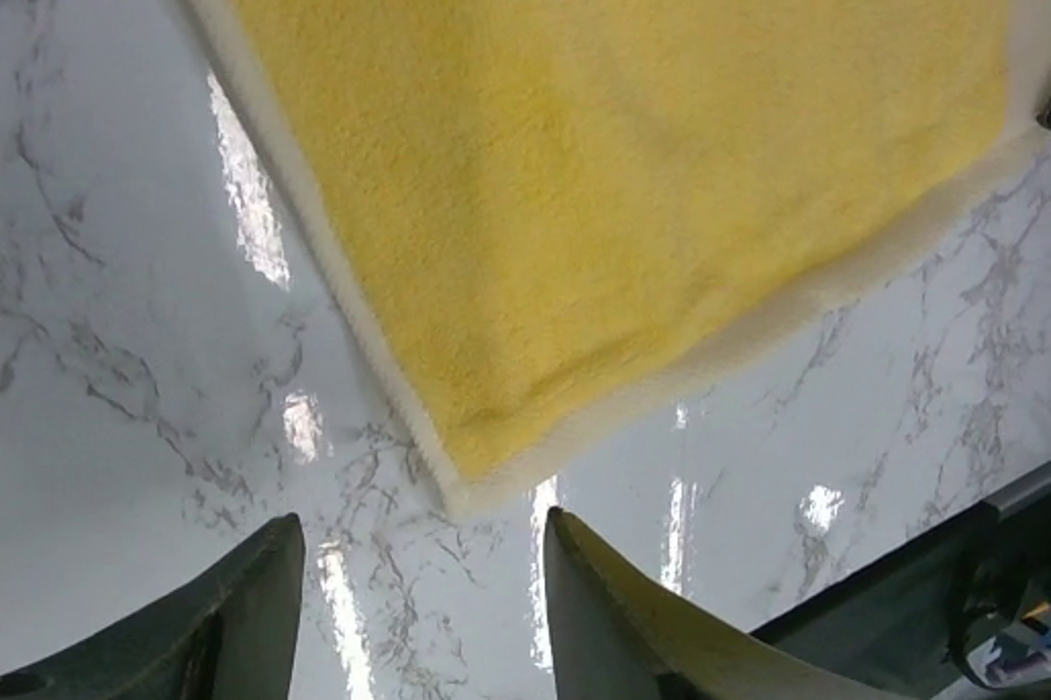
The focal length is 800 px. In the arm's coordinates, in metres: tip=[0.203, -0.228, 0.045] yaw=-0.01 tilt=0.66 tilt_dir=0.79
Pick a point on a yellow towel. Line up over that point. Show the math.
Yellow towel: pixel (576, 172)
Going straight down, the gripper lands at: (340, 458)
Error right in the image ≈ 0.054 m
Error up in the image ≈ 0.060 m
Image right, in the arm's axes = (cos(yaw), sin(yaw)) = (cos(-0.01), sin(-0.01)) = (1.000, -0.010)
Image up, in the arm's axes = (-sin(yaw), cos(yaw)) = (0.010, 1.000)
Move = error right · image right + error up · image up = 0.054 · (1.000, -0.010) + 0.060 · (0.010, 1.000) = (0.055, 0.059) m
Target = tip + move = (0.203, -0.228) + (0.055, 0.059) = (0.258, -0.169) m
Length of the move = √(0.055² + 0.059²) = 0.081 m
Already lined up (within 0.02 m)? 0.081 ≥ 0.02, so no
